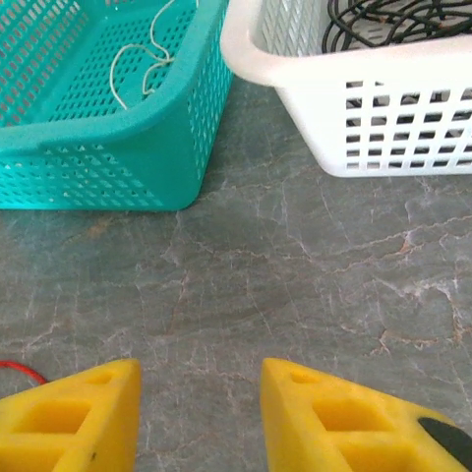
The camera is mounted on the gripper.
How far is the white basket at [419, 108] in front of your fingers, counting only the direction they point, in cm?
The approach depth from the fingertips to the white basket at [419, 108] is about 9.1 centimeters.

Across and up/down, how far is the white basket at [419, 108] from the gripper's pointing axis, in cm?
To line the gripper up with the white basket at [419, 108] in its own frame, it should move 8.8 centimeters to the right and 5.0 centimeters up.

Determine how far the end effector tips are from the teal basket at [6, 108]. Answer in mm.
Right now, the teal basket at [6, 108] is 344 millimeters from the gripper tips.

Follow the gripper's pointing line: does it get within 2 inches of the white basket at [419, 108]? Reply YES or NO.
NO

